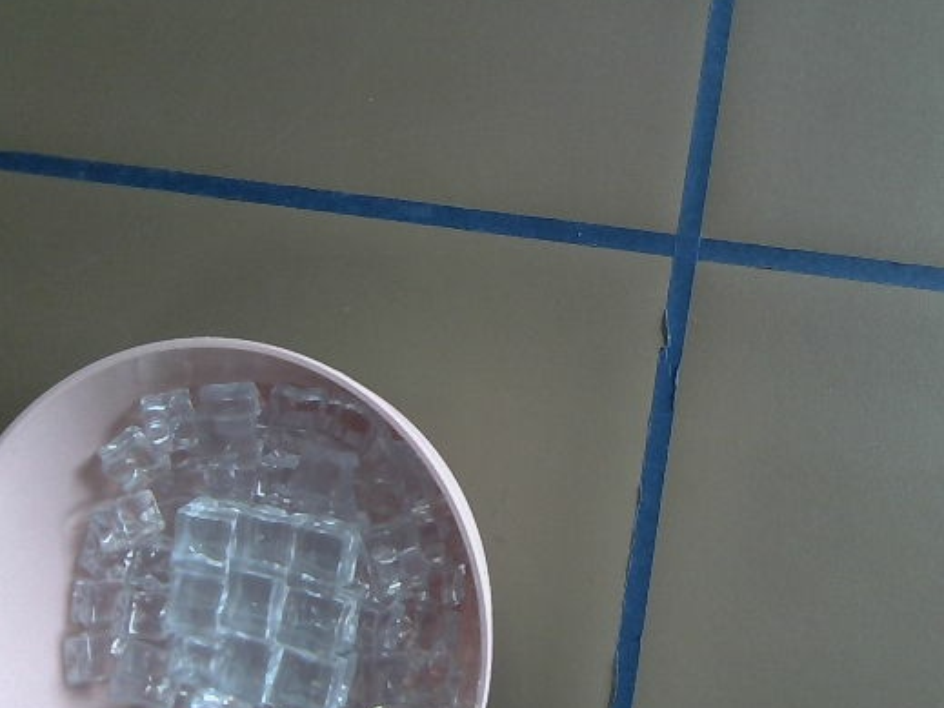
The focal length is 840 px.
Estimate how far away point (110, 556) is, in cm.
34.0
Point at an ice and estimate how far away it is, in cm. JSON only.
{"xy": [133, 461], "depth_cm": 33.9}
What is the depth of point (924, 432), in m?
0.357
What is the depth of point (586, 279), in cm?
37.5
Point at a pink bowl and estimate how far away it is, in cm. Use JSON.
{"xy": [40, 495], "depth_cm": 32.6}
